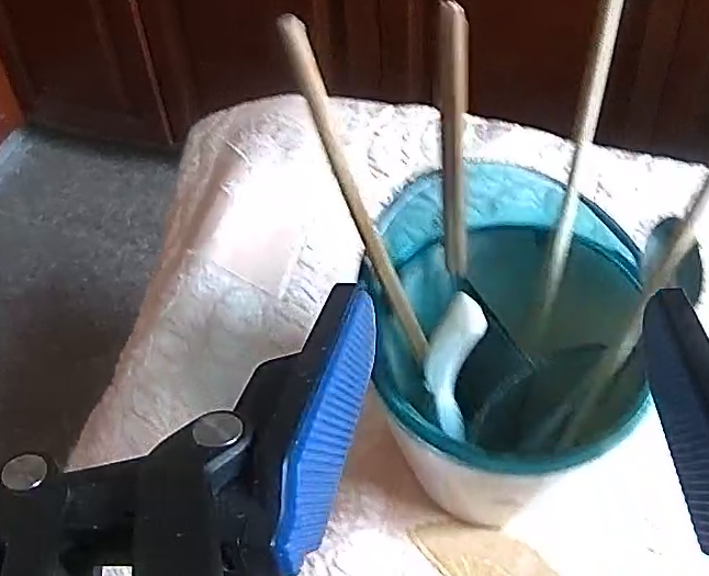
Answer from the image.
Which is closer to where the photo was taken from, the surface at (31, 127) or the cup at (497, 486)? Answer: cup at (497, 486)
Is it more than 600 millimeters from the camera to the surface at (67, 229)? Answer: yes
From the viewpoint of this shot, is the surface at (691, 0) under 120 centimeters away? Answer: yes
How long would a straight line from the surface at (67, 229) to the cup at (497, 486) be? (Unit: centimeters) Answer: 114.9
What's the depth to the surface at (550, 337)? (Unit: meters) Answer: 0.289
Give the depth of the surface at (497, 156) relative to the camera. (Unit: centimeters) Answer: 39.8
